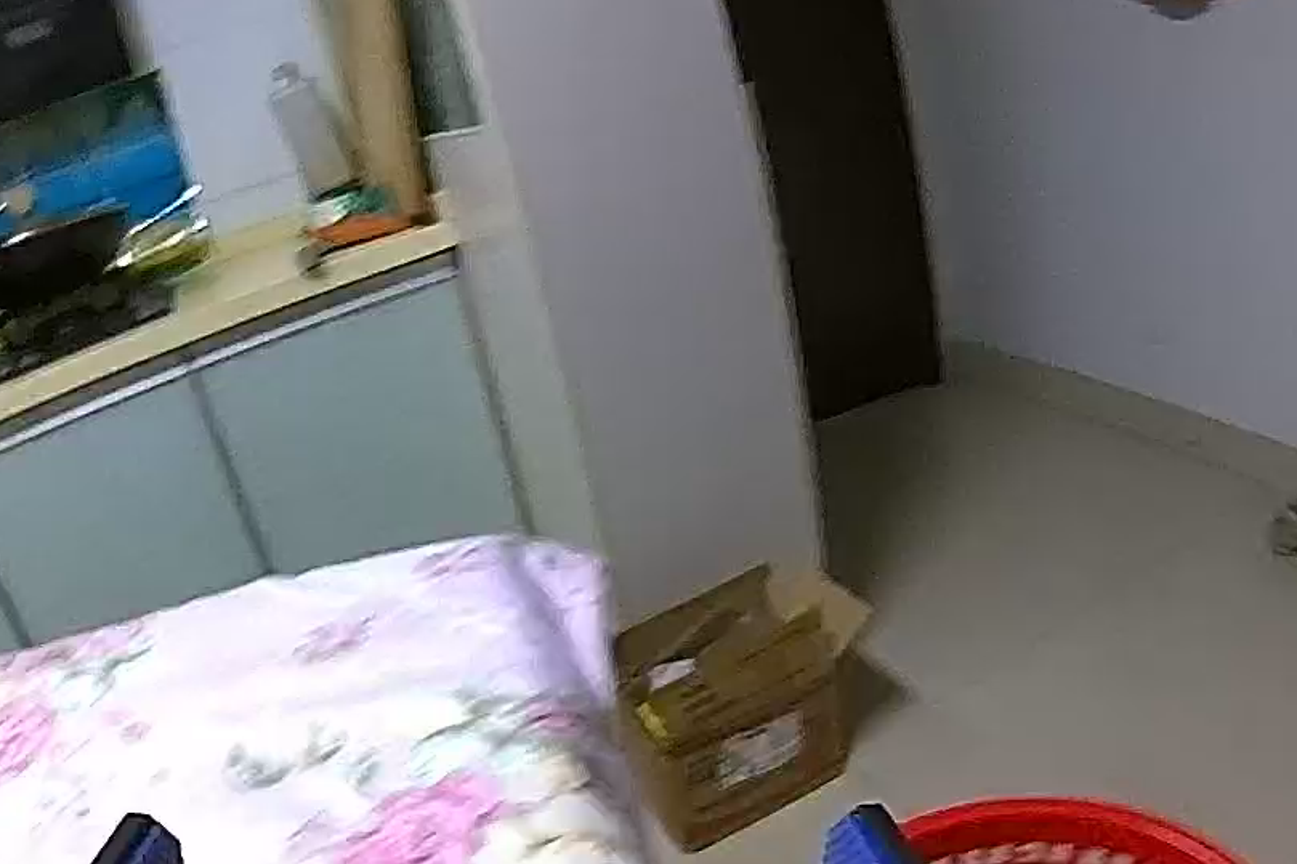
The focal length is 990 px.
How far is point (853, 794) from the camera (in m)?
1.241
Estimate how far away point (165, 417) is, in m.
1.234
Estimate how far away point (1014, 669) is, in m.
1.356
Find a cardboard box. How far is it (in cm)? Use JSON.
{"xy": [731, 688], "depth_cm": 116.6}
